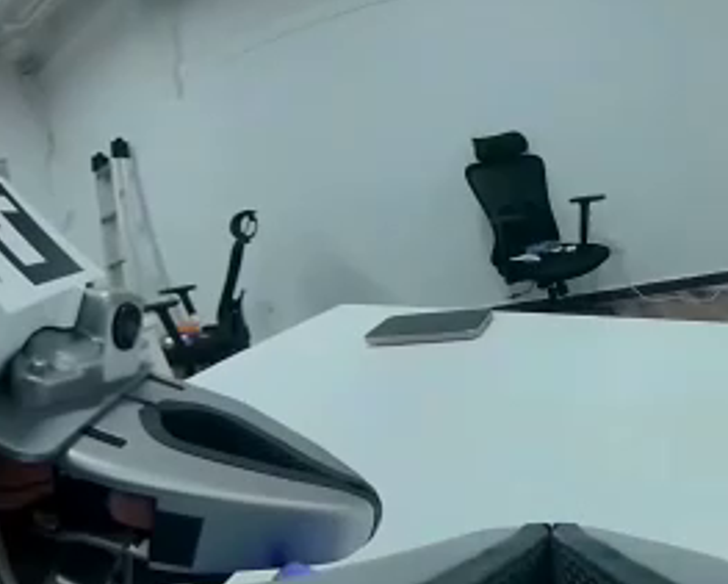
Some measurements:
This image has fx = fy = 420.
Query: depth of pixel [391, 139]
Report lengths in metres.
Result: Pixel [391, 139] appears at a camera distance of 2.53m.
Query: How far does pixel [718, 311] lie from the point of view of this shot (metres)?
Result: In camera coordinates, pixel [718, 311] has a depth of 1.70m.
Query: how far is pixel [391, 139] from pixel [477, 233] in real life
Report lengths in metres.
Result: Pixel [477, 233] and pixel [391, 139] are 0.77m apart.
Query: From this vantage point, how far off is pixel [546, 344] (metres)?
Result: The distance from the camera to pixel [546, 344] is 0.41m.
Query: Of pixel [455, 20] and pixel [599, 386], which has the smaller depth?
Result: Comparing pixel [455, 20] and pixel [599, 386], the smaller distance from the camera belongs to pixel [599, 386].
